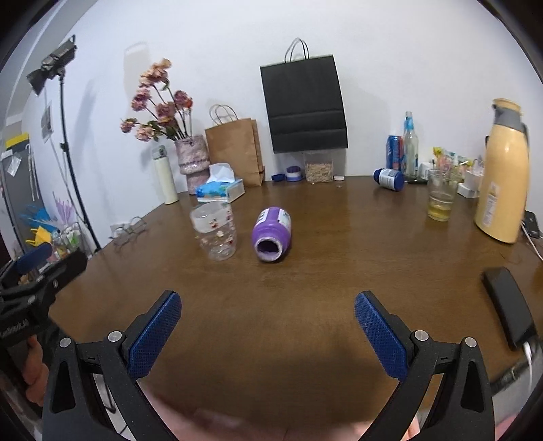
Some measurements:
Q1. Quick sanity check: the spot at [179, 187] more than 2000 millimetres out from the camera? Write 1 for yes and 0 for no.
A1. 0

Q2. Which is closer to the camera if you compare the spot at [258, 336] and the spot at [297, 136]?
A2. The spot at [258, 336].

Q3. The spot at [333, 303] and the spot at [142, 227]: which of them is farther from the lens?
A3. The spot at [142, 227].

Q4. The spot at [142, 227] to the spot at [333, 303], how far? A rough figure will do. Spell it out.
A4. Five hundred eighty-eight millimetres.

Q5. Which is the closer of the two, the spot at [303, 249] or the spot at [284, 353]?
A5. The spot at [284, 353].

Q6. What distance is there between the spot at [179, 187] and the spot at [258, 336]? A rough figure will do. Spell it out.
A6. Eight hundred seventy-seven millimetres.

